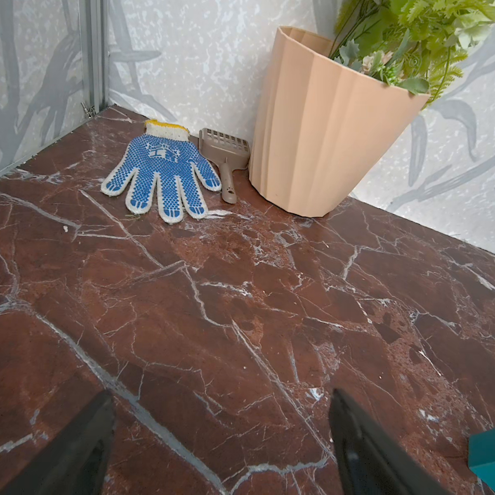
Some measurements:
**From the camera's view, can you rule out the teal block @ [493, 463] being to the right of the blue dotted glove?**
no

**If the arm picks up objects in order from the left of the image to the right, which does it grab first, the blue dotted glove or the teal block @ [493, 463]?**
the blue dotted glove

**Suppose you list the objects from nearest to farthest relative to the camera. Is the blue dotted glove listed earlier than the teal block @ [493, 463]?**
no

